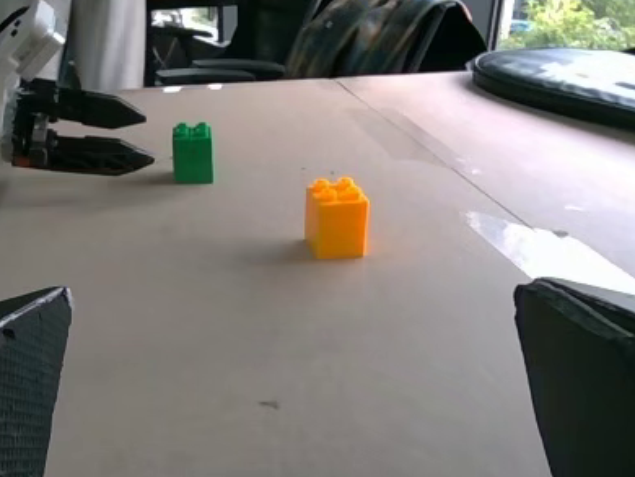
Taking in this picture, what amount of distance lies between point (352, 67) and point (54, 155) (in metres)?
0.72

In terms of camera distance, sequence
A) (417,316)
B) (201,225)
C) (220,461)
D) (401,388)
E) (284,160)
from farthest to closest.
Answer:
(284,160), (201,225), (417,316), (401,388), (220,461)

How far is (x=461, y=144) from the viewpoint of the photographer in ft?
1.95

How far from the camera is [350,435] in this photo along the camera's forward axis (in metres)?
0.26

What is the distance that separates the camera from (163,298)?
344 millimetres

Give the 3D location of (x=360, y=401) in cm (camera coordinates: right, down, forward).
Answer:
(1.8, 7.0, 27.8)

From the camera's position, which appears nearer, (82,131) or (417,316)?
(417,316)

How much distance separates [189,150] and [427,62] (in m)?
0.68

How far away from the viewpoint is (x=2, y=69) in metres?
0.41

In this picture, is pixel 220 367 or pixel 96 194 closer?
pixel 220 367

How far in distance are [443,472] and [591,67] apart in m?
0.65

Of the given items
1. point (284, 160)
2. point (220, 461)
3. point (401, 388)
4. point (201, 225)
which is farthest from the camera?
point (284, 160)

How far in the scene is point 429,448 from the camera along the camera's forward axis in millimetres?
256

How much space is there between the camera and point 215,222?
0.43 m

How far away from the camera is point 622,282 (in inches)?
14.80

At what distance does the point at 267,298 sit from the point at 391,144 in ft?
0.94

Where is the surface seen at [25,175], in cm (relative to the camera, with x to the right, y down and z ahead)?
(-24.2, -5.3, 50.7)

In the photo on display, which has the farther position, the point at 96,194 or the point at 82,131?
the point at 82,131

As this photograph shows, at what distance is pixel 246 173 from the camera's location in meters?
0.51

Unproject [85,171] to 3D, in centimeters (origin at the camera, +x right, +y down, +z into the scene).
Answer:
(-17.8, -5.1, 47.4)

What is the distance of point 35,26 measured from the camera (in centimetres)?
41.2

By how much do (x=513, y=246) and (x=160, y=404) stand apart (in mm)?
245

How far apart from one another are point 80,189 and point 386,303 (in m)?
0.27
